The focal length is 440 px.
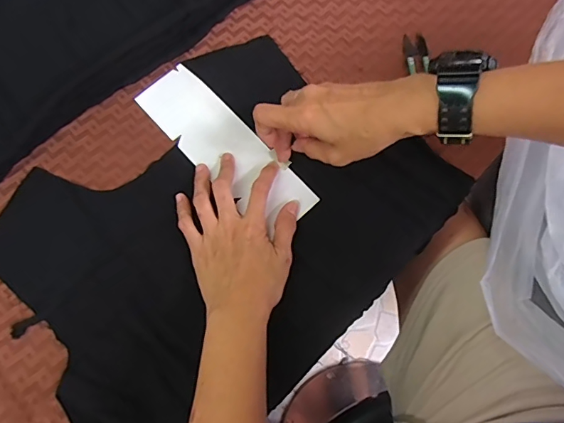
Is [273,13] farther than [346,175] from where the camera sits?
Yes

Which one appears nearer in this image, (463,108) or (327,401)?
(463,108)

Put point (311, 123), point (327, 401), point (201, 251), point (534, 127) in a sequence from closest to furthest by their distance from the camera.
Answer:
point (534, 127) → point (311, 123) → point (201, 251) → point (327, 401)

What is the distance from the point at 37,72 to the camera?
0.50 metres

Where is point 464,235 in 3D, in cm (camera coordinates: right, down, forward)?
(22.2, 2.9, 54.5)

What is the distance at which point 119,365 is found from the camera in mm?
406

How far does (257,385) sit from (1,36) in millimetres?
477

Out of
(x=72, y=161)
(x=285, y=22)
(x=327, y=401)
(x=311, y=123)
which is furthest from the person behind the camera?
(x=327, y=401)

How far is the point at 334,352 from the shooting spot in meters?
1.02

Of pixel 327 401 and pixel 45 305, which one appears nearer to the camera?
pixel 45 305

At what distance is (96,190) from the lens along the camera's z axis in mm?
467

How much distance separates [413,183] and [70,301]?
36.1 centimetres

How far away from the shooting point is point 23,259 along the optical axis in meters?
0.44

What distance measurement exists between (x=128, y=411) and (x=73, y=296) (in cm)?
12.1

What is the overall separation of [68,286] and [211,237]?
14.9cm

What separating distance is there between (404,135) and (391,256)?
147mm

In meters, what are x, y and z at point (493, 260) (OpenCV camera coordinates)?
(0.203, 0.047, 0.430)

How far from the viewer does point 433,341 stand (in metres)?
0.54

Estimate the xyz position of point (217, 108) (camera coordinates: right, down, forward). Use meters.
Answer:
(-0.071, -0.115, 0.493)

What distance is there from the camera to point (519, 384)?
459 mm

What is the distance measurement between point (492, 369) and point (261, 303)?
0.28m

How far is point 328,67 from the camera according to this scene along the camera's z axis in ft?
1.68

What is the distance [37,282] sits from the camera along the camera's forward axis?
1.434 ft
